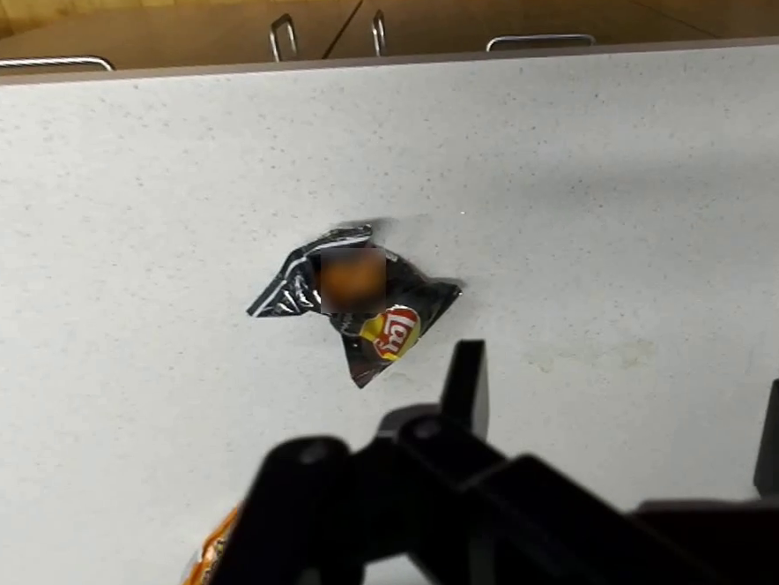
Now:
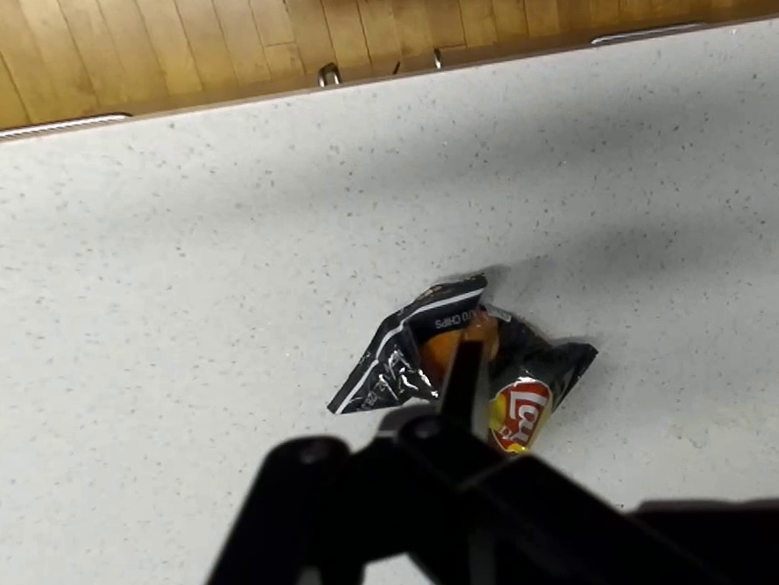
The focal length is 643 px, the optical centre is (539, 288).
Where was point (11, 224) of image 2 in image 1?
[7, 148]
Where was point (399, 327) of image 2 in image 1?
[303, 258]
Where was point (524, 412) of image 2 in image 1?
[395, 330]
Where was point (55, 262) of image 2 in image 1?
[40, 180]
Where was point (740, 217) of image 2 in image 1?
[583, 200]
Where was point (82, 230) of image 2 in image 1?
[62, 158]
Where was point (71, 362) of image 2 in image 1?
[50, 256]
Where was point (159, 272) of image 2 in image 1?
[121, 195]
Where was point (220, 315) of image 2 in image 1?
[168, 233]
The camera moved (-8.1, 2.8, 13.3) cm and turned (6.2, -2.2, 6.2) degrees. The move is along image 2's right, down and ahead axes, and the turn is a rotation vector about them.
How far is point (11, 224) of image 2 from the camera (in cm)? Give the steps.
Match in image 1: (7, 148)
Lens distortion: small
Corrected for the turn = (7, 148) rotated by (-6.2, 2.2, -6.2) degrees = (46, 277)
Shift in y = 277 − 224 = 53 px
Pixels from centre = 277 − 288 = -11 px
Depth = (focal length × move down − pixels from centre × move ahead) ÷ shift = (643 × 2.8 − (-11) × 13.3) ÷ 53 = (1800.4 − (-146.3)) ÷ 53 = 1946.7 ÷ 53 = 36.7 cm
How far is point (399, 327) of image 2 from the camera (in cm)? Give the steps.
Match in image 1: (303, 258)
Lens distortion: small
Corrected for the turn = (303, 258) rotated by (-6.2, 2.2, -6.2) degrees = (332, 352)
Shift in x = 332 − 399 = -67 px
Pixels from centre = 332 − 539 = -207 px
Depth = (focal length × move right − pixels from centre × move ahead) ÷ shift = (643 × (-8.1) − (-207) × 13.3) ÷ (-67) = (-5208.3 − (-2753.1)) ÷ (-67) = -2455.2 ÷ (-67) = 36.6 cm
